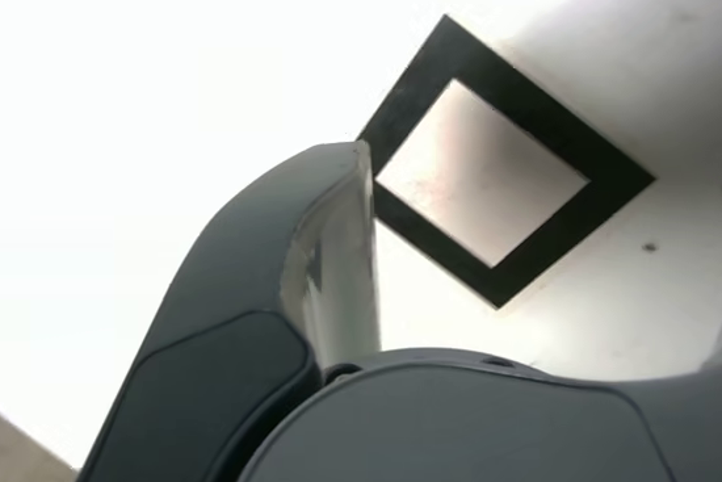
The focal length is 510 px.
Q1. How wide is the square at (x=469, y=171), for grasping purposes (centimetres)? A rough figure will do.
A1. 7 centimetres

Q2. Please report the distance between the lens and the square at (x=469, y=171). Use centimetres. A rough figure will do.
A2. 23 centimetres

